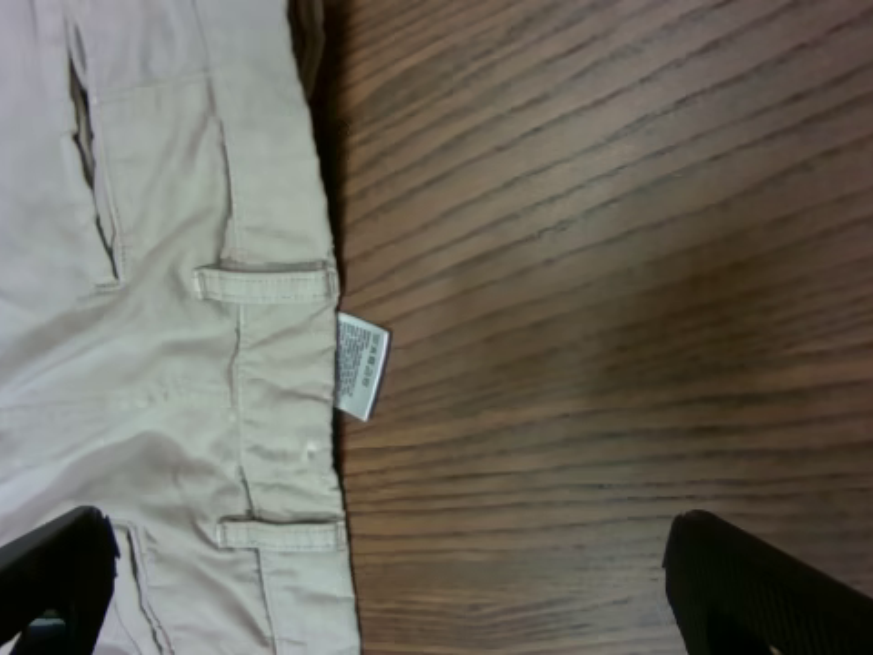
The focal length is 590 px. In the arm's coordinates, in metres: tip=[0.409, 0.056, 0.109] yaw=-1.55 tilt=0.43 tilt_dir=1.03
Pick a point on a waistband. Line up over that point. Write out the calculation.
Waistband: pixel (288, 219)
Spot straight below the gripper: (515, 362)
Gap right in the image ≈ -0.082 m
Gap up in the image ≈ 0.047 m
Image right, in the arm's axes = (cos(yaw), sin(yaw)) = (cos(-1.55), sin(-1.55)) = (0.021, -1.000)
Image up, in the arm's axes = (-sin(yaw), cos(yaw)) = (1.000, 0.021)
Move = gap right × image right + gap up × image up = -0.082 × (0.021, -1.000) + 0.047 × (1.000, 0.021) = (0.045, 0.083) m
New position = tip + move = (0.409, 0.056) + (0.045, 0.083) = (0.454, 0.139) m
Length of the move = √(0.045² + 0.083²) = 0.094 m
Lined up before the move (within 0.02 m)? 0.094 ≥ 0.02, so no
